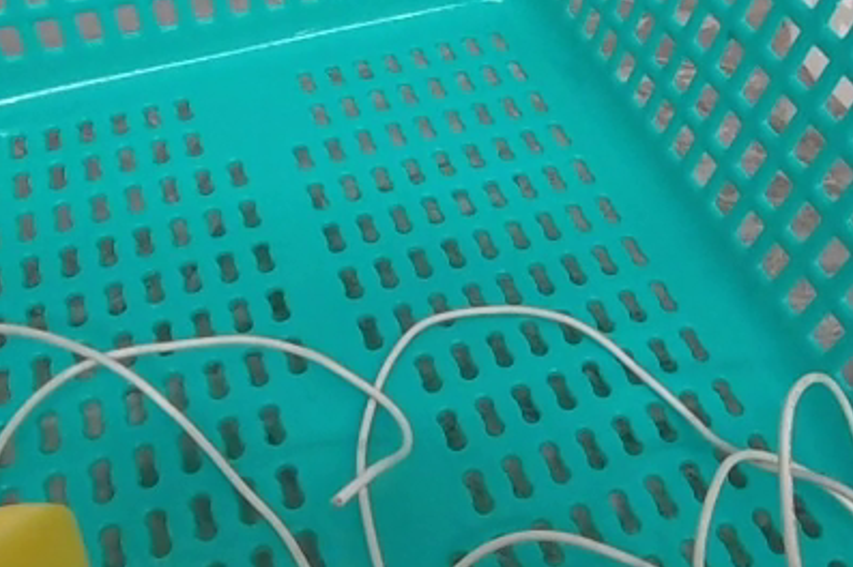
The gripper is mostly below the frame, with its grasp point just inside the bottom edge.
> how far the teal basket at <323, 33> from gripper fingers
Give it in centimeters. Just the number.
24.7
